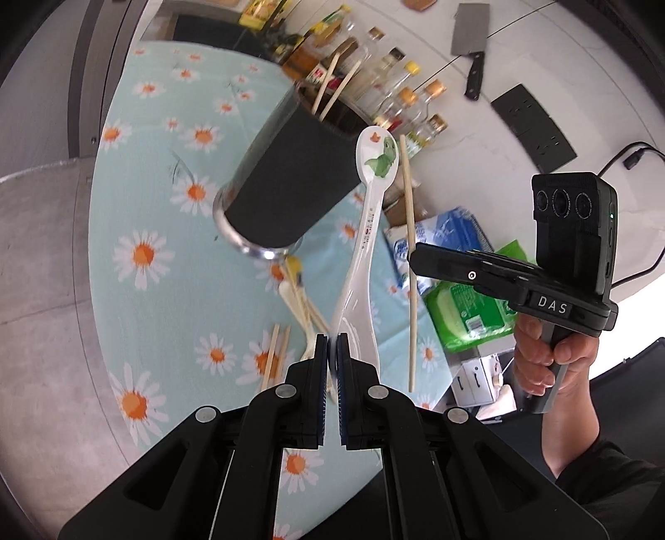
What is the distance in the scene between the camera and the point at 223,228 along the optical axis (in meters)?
0.255

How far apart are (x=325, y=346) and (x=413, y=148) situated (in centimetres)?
45.5

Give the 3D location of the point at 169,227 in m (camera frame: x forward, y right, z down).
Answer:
(0.218, -0.166, -0.051)

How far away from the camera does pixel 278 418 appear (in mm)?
69

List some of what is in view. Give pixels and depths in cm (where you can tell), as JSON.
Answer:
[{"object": "green packet", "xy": [465, 312], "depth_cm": 42.1}, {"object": "black socket panel", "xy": [533, 126]}, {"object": "cleaver", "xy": [471, 45]}]

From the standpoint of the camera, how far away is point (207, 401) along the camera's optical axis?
18.2 centimetres

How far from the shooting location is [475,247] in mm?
398

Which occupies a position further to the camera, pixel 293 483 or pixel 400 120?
pixel 400 120

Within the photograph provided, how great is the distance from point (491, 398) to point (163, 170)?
7.044ft

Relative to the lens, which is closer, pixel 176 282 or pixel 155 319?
pixel 155 319

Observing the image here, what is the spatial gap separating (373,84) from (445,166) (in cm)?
24.6

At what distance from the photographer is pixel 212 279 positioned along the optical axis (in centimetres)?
23.2

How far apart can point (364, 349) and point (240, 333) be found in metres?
0.137

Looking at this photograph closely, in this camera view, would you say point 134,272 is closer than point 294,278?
Yes

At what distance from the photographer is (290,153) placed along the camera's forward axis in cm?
17.8

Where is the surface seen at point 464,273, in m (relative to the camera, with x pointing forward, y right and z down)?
(0.147, 0.082, -0.003)

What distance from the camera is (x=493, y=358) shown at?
1.718m

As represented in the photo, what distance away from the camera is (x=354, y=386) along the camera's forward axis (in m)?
0.084
